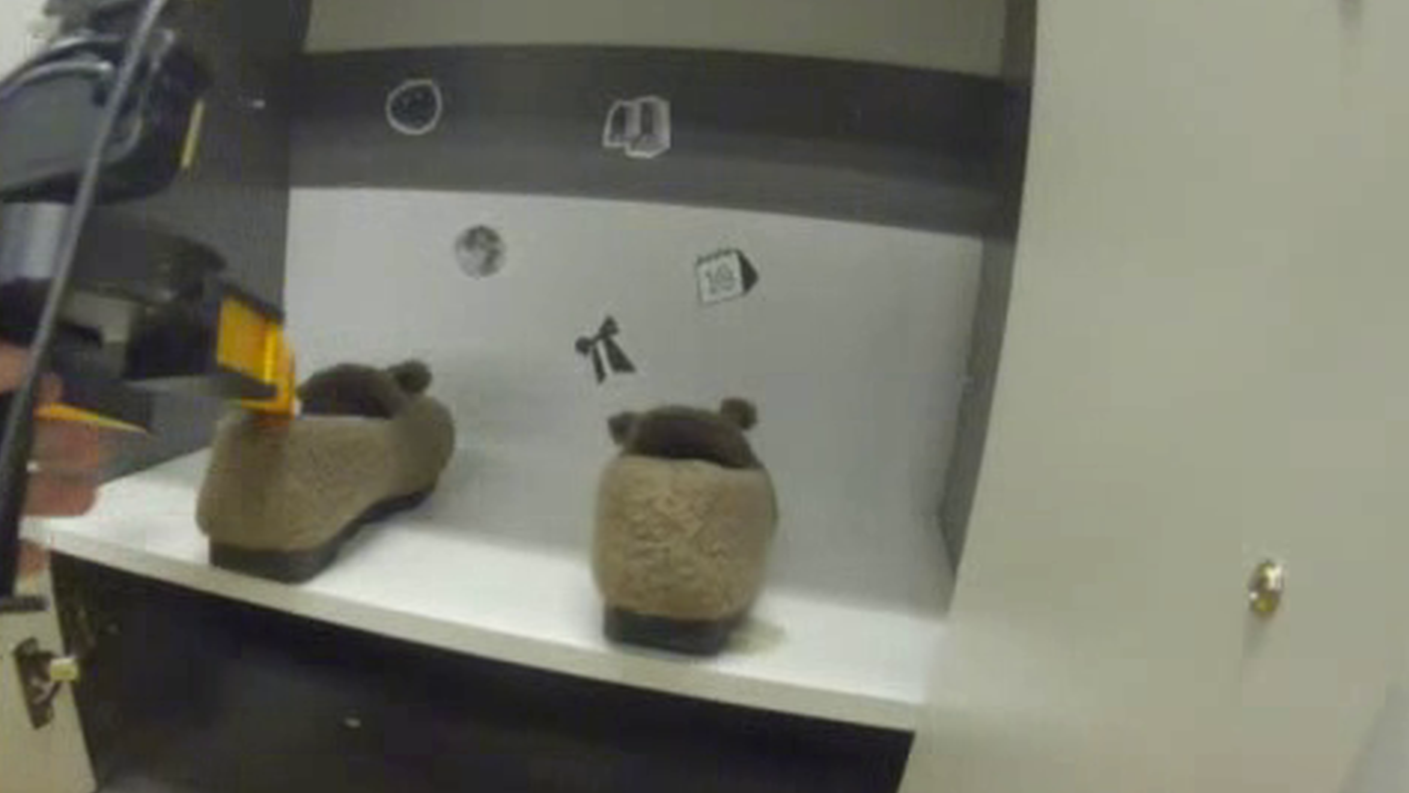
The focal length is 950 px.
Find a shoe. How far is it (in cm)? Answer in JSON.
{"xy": [683, 496], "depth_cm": 37.5}
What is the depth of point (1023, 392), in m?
0.27
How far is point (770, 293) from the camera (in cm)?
60.1
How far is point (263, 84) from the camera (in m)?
0.60
